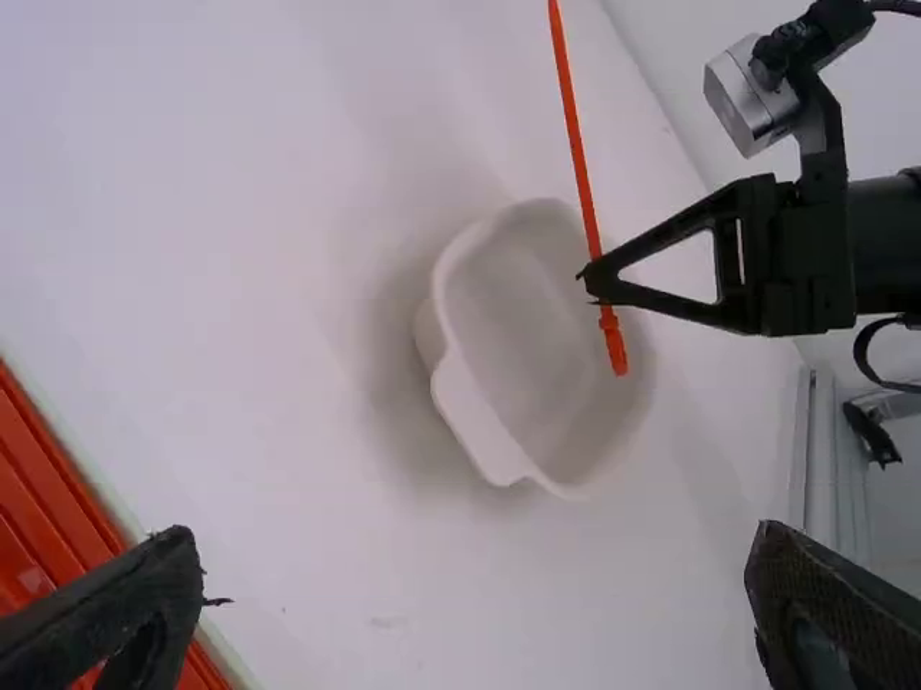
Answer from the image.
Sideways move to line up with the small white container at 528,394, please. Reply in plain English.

Compared with the fingertips, the small white container at 528,394 sits off to the side by 0.033 metres right.

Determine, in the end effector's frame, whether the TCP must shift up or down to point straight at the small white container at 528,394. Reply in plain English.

For pointing at the small white container at 528,394, the required vertical shift in the gripper frame is down.

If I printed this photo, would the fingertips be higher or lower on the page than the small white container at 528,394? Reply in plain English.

The fingertips are lower in the photo.

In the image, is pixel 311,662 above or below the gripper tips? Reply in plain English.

Pixel 311,662 appears below the gripper tips in the image.

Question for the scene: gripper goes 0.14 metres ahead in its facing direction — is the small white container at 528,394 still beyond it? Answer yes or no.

Yes.

